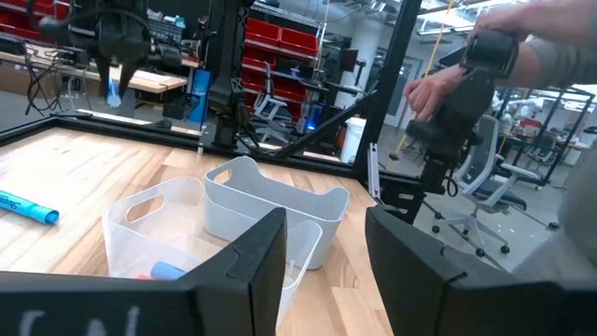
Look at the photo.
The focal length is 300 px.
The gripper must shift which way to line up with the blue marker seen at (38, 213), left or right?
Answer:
left
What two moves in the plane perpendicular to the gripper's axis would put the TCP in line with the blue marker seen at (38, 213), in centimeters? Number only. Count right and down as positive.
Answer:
(-32.5, 11.4)
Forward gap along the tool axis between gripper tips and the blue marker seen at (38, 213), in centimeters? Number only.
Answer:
22.1
